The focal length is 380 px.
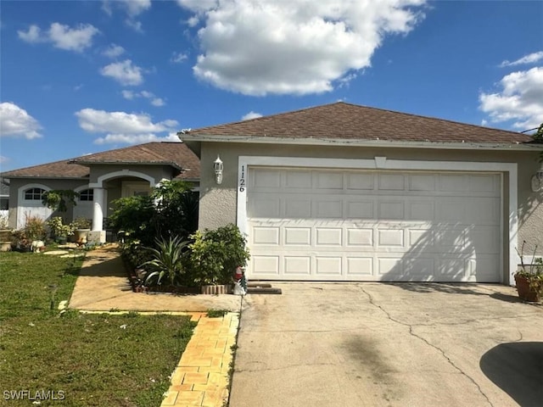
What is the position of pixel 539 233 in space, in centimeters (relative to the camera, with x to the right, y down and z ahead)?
(564, 63, 795)

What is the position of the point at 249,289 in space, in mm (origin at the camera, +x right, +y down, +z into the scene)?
(-408, 1626, 7125)

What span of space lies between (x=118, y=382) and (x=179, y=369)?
23.0 inches

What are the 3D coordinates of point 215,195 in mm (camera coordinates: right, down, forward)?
(-1122, -163, 7617)

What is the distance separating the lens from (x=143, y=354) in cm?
404

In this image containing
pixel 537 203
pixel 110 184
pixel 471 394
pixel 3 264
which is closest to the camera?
pixel 471 394

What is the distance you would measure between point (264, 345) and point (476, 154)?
6292 millimetres

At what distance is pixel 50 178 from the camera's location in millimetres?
17094

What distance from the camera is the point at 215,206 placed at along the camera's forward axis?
762 centimetres

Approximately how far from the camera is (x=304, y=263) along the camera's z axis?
790 centimetres

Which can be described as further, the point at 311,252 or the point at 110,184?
the point at 110,184

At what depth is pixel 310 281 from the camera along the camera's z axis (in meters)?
7.89

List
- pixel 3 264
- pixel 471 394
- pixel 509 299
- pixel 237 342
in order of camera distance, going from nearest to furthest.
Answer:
1. pixel 471 394
2. pixel 237 342
3. pixel 509 299
4. pixel 3 264

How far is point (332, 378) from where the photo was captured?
3.60 metres

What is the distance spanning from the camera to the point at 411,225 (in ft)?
26.3

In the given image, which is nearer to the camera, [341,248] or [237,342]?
[237,342]

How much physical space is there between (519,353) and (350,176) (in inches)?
179

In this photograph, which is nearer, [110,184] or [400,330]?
[400,330]

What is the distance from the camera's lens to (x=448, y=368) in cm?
386

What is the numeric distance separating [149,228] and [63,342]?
4.32 meters

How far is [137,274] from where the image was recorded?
748 cm

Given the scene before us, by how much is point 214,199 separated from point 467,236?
5419mm

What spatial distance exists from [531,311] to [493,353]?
241 centimetres
